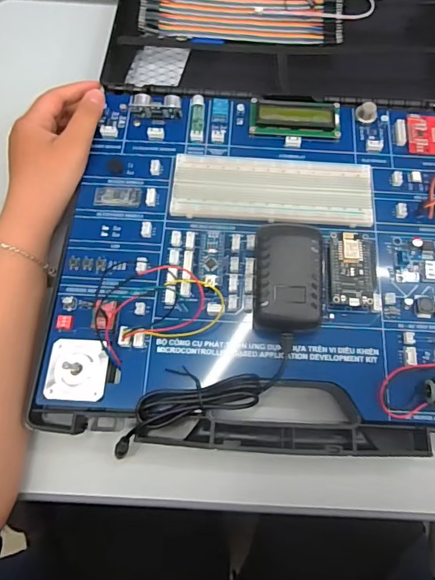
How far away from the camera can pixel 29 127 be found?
1.178 feet

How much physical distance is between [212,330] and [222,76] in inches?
10.53

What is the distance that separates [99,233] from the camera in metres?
0.364

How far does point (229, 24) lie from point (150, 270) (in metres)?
0.288

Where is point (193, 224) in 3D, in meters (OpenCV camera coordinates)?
(-0.019, -0.057, 0.363)

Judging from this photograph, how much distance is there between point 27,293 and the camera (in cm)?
35.3

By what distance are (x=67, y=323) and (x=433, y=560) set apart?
84.0 cm

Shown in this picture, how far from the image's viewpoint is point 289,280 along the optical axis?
12.24 inches

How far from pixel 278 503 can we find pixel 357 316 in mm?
150

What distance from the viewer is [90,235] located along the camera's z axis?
14.28 inches

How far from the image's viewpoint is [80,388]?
0.334 m

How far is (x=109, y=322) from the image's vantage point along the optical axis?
1.097ft

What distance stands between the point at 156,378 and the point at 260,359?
0.250 feet

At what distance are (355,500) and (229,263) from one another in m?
0.199

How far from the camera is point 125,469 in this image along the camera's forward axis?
0.352 meters

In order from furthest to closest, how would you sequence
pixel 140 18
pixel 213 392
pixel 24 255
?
pixel 140 18, pixel 24 255, pixel 213 392

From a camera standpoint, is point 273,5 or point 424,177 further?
point 273,5

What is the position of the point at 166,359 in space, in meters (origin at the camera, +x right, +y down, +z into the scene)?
(-0.036, 0.048, 0.336)

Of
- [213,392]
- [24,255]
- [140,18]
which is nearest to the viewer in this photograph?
[213,392]

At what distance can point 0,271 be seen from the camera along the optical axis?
1.124 feet

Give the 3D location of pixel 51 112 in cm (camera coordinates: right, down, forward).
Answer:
(-14.1, -15.4, 37.4)

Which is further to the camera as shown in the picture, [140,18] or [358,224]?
[140,18]
